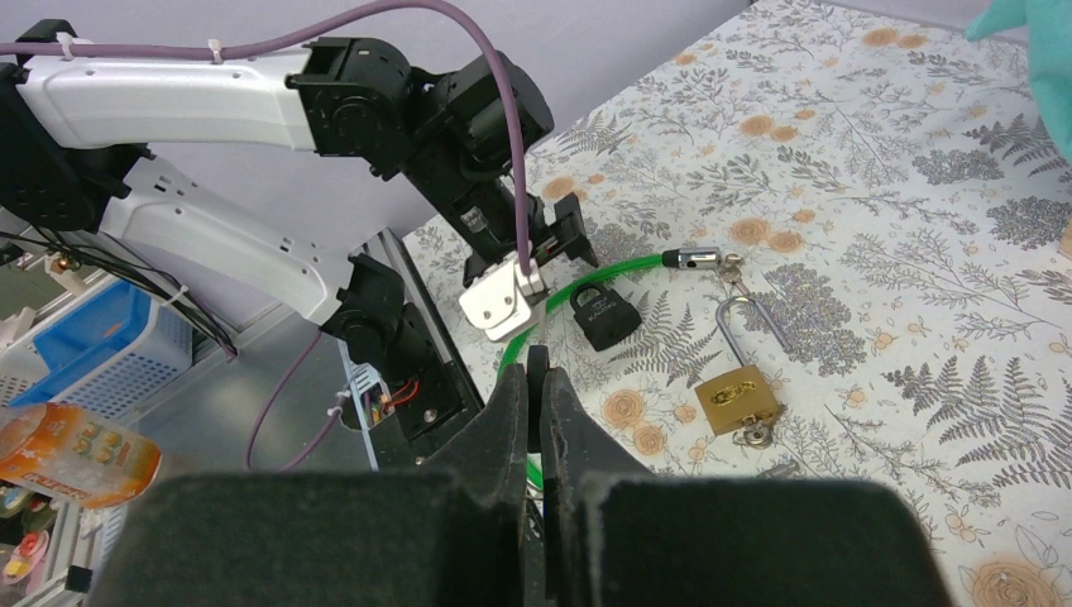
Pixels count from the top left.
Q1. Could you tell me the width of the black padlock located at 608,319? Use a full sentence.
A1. For the black padlock located at 608,319, the width is 4.9 centimetres.

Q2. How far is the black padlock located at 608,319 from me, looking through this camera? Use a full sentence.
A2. The black padlock located at 608,319 sits 53.5 centimetres from the camera.

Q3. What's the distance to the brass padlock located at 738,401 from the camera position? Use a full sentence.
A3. Relative to the camera, the brass padlock located at 738,401 sits at a depth of 45.3 centimetres.

